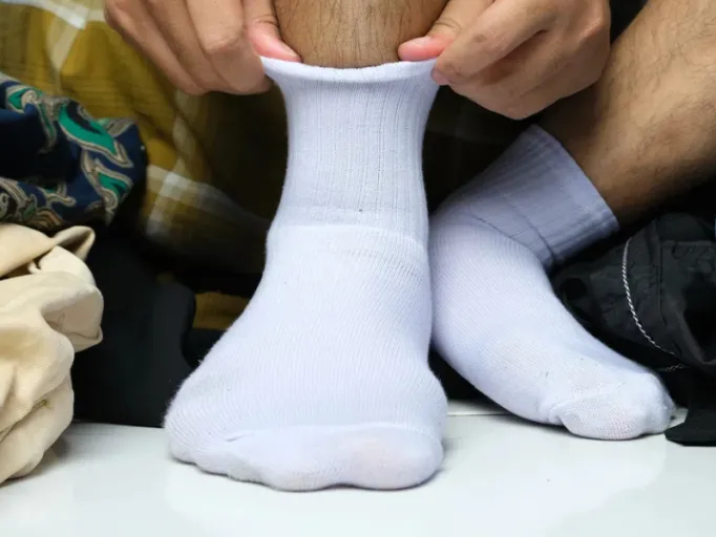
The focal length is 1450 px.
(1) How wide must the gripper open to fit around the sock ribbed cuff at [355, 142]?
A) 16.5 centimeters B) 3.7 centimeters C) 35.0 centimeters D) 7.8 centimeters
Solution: D)
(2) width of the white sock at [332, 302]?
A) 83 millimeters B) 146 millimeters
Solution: A)
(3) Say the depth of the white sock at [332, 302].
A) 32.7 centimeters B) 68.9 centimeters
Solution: B)
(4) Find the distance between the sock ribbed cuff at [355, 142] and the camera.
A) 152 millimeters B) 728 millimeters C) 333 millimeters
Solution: B)
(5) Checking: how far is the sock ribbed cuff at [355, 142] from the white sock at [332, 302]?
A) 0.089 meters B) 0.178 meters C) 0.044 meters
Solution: A)
